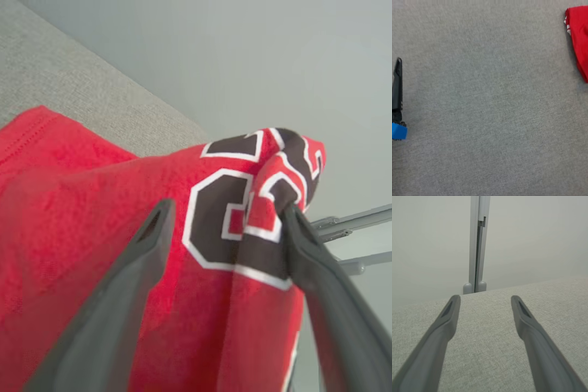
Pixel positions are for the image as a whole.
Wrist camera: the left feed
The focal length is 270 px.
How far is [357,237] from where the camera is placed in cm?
81.4

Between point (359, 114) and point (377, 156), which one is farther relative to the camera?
point (377, 156)

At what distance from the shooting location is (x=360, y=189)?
2.407 feet

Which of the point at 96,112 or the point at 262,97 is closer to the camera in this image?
the point at 96,112

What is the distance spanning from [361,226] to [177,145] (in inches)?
29.80

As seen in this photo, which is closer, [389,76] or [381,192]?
[389,76]

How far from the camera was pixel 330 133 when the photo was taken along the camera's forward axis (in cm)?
59.0

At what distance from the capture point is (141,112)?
27.9 centimetres

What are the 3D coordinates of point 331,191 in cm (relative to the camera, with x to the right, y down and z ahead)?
(41.0, -1.5, 76.7)

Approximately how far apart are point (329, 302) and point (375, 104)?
0.597m

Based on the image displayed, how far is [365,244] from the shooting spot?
2.609ft

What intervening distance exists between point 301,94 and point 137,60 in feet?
1.100

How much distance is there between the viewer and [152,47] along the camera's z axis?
1.671 feet

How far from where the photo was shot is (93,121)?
0.234 m

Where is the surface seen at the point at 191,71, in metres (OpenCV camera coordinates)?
(-0.010, -0.252, 0.535)

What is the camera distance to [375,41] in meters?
0.413

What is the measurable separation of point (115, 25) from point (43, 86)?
35.2 centimetres
